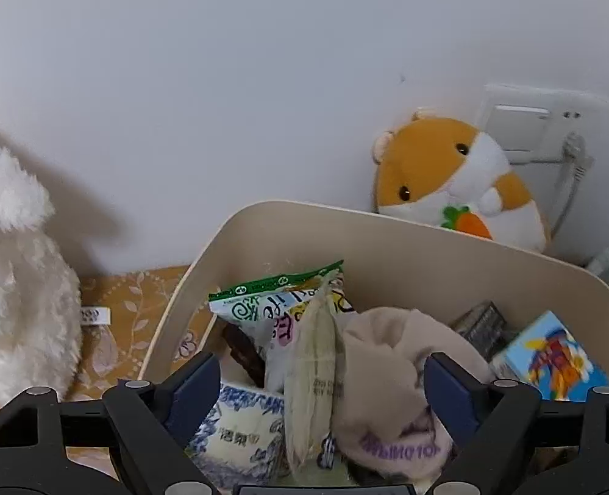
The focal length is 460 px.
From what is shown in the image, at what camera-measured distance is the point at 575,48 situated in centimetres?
36.3

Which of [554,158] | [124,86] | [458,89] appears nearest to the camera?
[124,86]

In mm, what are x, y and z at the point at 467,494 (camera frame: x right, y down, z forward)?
(25, 38, 59)

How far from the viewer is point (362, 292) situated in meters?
0.373

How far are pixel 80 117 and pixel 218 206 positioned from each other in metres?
0.152

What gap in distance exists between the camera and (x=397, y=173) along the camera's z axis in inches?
14.33

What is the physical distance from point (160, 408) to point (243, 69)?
276 millimetres

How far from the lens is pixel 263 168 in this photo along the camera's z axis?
0.391m

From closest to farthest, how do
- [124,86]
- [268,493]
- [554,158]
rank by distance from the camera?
[268,493]
[124,86]
[554,158]

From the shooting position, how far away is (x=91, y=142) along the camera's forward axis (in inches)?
12.84

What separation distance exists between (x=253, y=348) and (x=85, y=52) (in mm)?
249

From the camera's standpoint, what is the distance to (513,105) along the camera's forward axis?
399mm

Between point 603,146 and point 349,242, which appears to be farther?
point 603,146

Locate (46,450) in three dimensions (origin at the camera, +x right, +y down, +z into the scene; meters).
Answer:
(-0.046, 0.036, 0.065)

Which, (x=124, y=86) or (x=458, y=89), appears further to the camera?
(x=458, y=89)

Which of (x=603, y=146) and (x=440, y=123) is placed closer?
(x=440, y=123)

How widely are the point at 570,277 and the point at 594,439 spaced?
286 millimetres

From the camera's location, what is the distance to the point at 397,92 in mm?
366

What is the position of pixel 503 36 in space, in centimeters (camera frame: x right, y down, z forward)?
(17.3, -18.8, 34.2)

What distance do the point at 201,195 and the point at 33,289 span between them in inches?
6.62

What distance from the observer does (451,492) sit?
0.059 metres

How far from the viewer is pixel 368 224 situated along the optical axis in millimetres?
328

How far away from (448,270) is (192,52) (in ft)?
0.828
